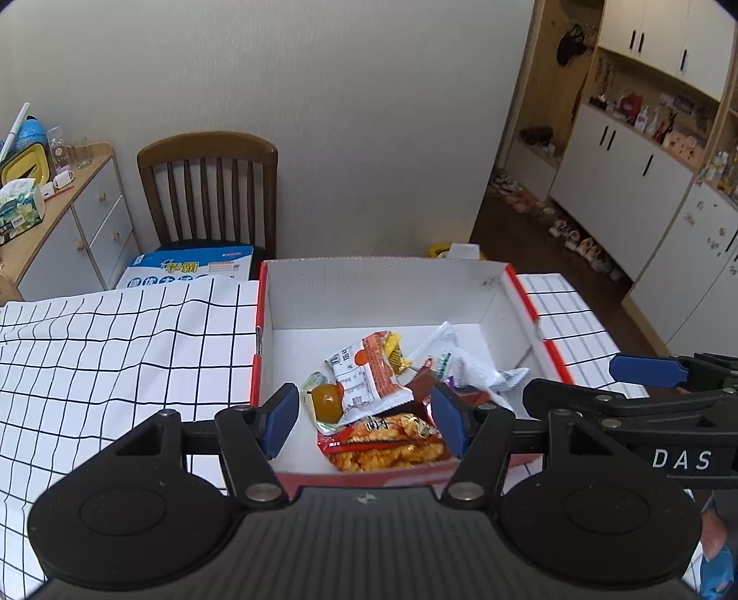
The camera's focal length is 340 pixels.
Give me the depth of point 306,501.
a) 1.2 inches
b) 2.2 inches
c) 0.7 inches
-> b) 2.2 inches
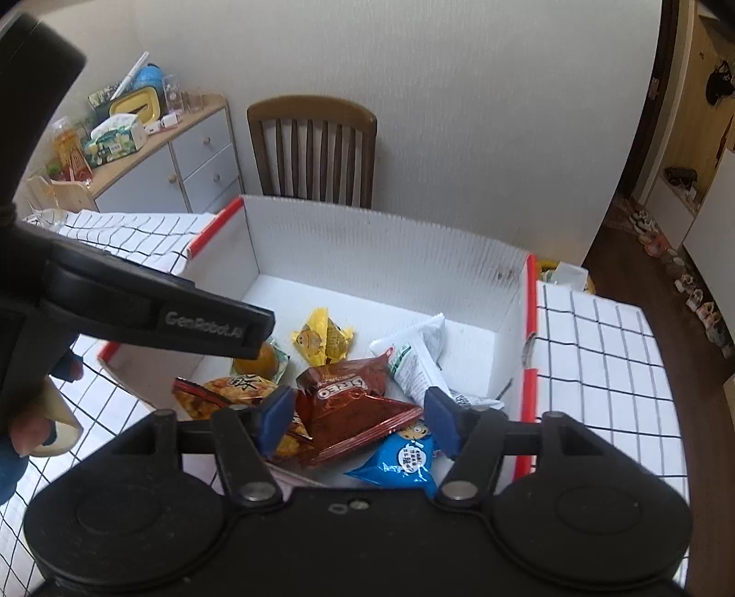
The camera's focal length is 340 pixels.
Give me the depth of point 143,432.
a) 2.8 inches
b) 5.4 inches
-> a) 2.8 inches
